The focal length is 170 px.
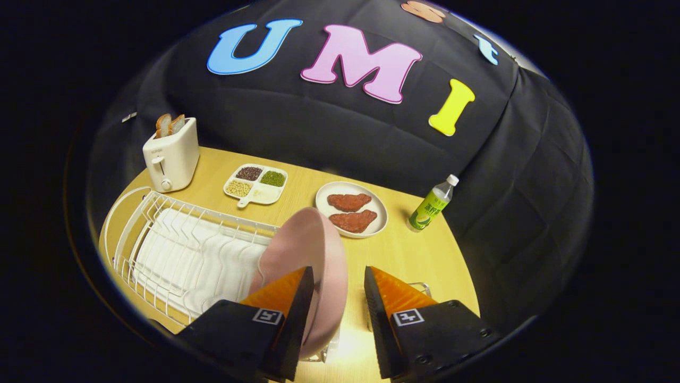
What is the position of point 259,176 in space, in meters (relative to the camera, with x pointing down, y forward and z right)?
(-0.068, 0.430, -0.231)

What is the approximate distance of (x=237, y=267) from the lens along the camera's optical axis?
0.239 metres

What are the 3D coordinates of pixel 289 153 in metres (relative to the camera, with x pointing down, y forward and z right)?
(-0.179, 0.564, -0.191)

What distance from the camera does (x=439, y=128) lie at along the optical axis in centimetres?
56.0

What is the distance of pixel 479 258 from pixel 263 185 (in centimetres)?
103.4

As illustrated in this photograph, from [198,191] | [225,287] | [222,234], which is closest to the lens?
[225,287]

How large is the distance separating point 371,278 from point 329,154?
21.11 inches

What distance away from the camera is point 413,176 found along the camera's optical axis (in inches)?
28.35

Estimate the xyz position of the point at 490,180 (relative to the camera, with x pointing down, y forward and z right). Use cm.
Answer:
(-10.4, 64.0, 73.5)

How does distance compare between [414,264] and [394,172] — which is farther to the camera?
[394,172]

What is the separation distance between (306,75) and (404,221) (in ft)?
1.926

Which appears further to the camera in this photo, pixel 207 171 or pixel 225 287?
pixel 207 171

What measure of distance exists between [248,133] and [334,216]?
42.9 centimetres

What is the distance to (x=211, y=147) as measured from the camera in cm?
48.6

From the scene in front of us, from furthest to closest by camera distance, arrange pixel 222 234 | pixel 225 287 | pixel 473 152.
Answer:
1. pixel 473 152
2. pixel 222 234
3. pixel 225 287

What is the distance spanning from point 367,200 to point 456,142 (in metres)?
0.529

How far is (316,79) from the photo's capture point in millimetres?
389

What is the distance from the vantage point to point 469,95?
0.442m

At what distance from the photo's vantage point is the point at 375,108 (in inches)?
19.06

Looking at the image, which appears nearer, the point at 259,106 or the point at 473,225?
the point at 259,106

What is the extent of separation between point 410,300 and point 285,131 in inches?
22.69

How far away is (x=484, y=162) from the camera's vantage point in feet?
2.148

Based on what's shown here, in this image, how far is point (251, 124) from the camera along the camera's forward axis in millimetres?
460
